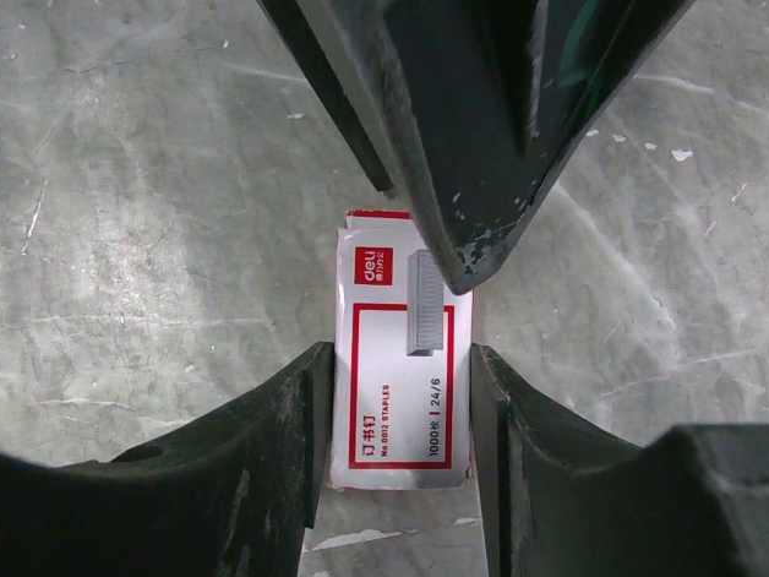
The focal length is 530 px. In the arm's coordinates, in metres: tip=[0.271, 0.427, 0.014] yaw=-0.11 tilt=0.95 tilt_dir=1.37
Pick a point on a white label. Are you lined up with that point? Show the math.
White label: pixel (402, 369)
Going straight down, the gripper lands at: (401, 358)
Offset right in the picture: about 0.000 m
Offset up in the picture: about -0.003 m
Picture right, in the arm's axes = (cos(yaw), sin(yaw)) = (cos(-0.11), sin(-0.11)) = (0.994, -0.110)
Picture up, in the arm's axes = (-sin(yaw), cos(yaw)) = (0.110, 0.994)
Move = offset right * picture right + offset up * picture up = 0.000 * (0.994, -0.110) + (-0.003) * (0.110, 0.994) = (0.000, -0.003) m
Target = tip + move = (0.271, 0.427) + (0.000, -0.003) = (0.271, 0.424) m
Distance to move = sqrt(0.000^2 + (-0.003)^2) = 0.003 m
Lined up (within 0.02 m)? 0.003 < 0.02, so yes
